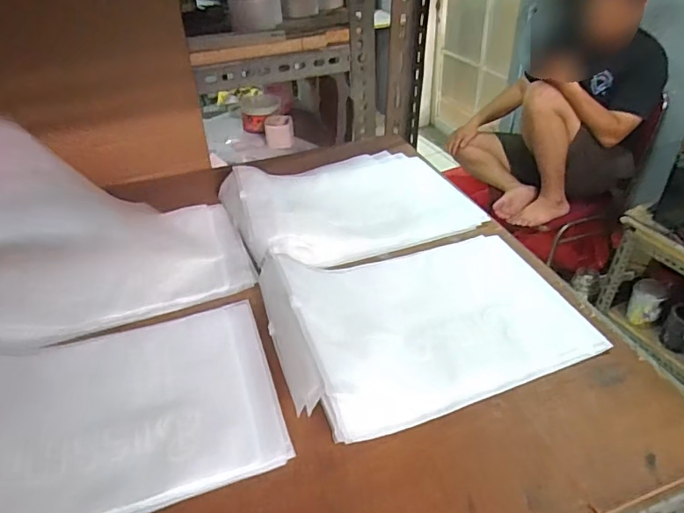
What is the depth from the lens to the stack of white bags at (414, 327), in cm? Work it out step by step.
Opposite edges: (295, 408), (584, 318)
True span parallel to the image plane: about 27.2 cm
Span in the image = sqrt((584 - 295)^2 + (408 - 318)^2) = 303 px
Focal length: about 520 px
Depth = focal length * true span / span in the image = 520 * 27.2 / 303 = 46.7 cm
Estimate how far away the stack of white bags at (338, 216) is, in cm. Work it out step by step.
Opposite edges: (236, 228), (476, 204)
True span parallel to the image plane: about 29.7 cm
Span in the image = sqrt((476 - 236)^2 + (228 - 204)^2) = 241 px
Depth = focal length * true span / span in the image = 520 * 29.7 / 241 = 64.1 cm
